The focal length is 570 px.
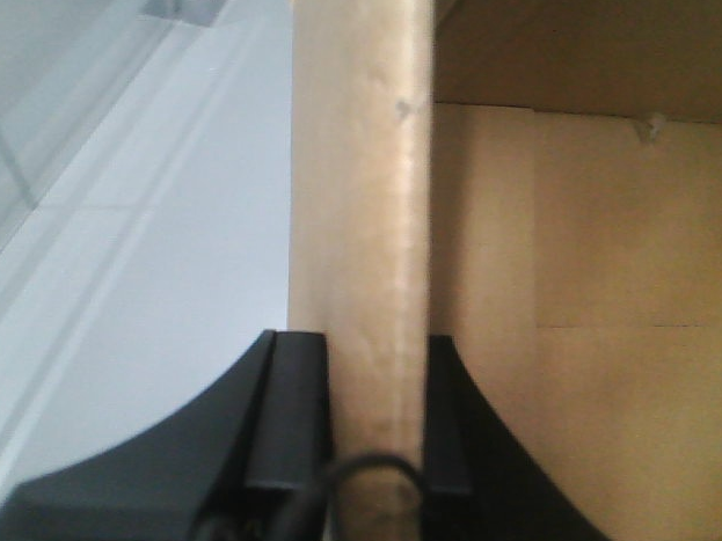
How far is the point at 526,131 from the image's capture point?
35.1 centimetres

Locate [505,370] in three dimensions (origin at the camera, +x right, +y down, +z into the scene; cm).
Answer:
(8.4, 5.8, 33.8)

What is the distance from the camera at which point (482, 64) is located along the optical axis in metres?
0.294

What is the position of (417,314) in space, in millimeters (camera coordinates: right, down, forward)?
(8, 6, 85)

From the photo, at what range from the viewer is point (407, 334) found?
3.32 inches

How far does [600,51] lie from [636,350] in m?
0.179

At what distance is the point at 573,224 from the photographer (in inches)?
13.92

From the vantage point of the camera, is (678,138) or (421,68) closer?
(421,68)

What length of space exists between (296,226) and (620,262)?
23.2cm

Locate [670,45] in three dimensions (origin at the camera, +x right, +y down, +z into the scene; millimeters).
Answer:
(153, -111, 285)

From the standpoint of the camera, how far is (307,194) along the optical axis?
0.157 meters

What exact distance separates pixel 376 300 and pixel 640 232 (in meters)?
0.325

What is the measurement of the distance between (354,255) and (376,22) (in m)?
0.038

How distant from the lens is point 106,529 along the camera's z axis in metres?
0.057

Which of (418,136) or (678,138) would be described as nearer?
(418,136)

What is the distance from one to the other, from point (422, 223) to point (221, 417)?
0.040m

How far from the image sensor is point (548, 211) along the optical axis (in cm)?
35.2

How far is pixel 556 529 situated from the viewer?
0.068 m

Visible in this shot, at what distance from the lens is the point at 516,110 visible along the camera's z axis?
1.141 feet

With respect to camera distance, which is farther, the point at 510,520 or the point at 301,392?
the point at 301,392

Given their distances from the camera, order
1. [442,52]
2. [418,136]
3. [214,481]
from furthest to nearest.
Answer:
[442,52] > [418,136] > [214,481]

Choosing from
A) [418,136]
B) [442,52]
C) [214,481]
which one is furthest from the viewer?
[442,52]

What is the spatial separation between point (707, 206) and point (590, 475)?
187 millimetres
